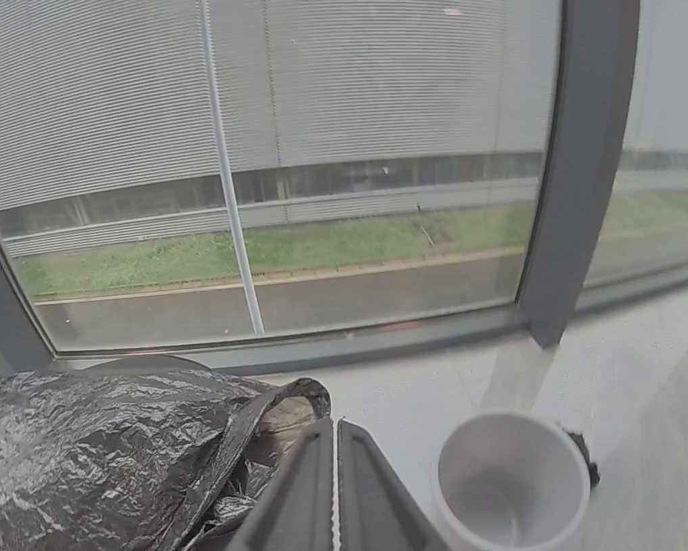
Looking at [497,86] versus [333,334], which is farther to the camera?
[333,334]

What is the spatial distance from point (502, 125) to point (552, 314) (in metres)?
0.50

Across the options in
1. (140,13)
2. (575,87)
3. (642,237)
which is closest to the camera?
(140,13)

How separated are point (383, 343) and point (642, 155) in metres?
0.92

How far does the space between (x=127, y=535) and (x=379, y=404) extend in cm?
69.0

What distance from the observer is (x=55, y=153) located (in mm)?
590

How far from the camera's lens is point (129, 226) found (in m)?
0.71

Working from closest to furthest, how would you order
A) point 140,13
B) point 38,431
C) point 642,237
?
point 38,431
point 140,13
point 642,237

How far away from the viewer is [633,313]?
0.98 meters

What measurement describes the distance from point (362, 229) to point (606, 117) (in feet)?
1.90

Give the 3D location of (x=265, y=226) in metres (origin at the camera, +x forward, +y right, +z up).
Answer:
(0.767, -0.176, 0.108)

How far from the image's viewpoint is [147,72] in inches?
21.55

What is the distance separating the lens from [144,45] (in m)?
0.52

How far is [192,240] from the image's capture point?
2.484 ft

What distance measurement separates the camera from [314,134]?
0.67 m

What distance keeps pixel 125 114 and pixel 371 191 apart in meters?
0.55

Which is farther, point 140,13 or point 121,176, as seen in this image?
point 121,176

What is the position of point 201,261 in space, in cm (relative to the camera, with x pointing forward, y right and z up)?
(79.1, -33.5, 2.9)

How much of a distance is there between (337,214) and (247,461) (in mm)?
611

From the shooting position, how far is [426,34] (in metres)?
0.59

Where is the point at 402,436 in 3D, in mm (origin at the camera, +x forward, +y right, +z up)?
(746, 131, -358)

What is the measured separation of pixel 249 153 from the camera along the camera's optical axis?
2.208 feet

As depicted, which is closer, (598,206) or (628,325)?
(598,206)
